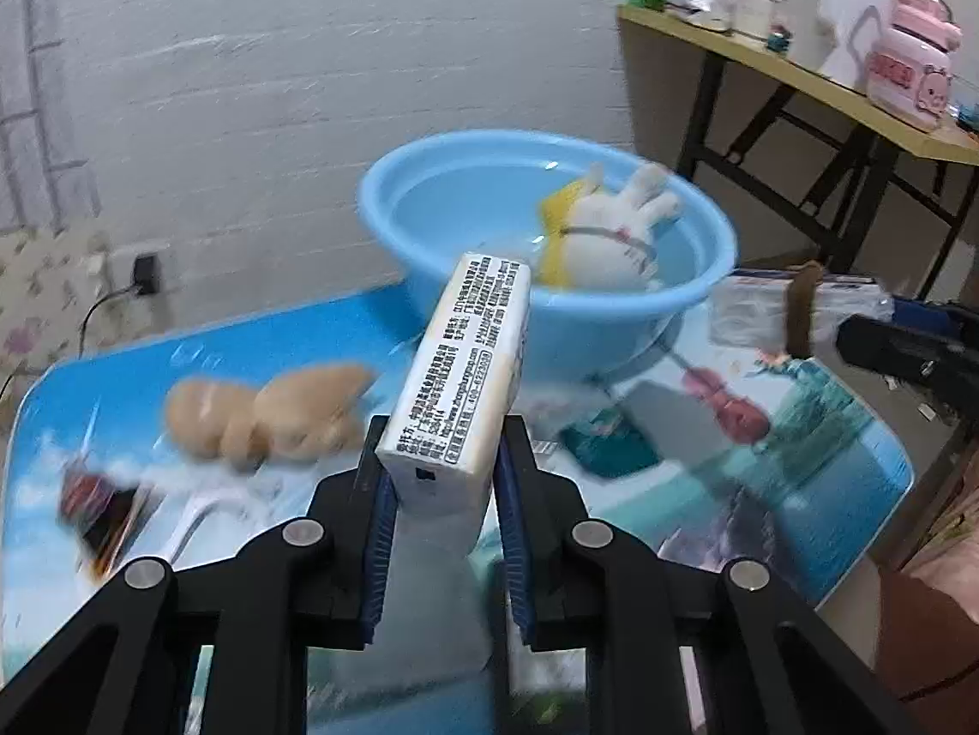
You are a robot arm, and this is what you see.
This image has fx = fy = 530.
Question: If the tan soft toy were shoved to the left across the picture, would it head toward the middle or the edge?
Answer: The edge

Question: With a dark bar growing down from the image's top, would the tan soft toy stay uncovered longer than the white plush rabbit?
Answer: Yes

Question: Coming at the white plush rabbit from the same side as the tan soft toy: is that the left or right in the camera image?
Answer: Left

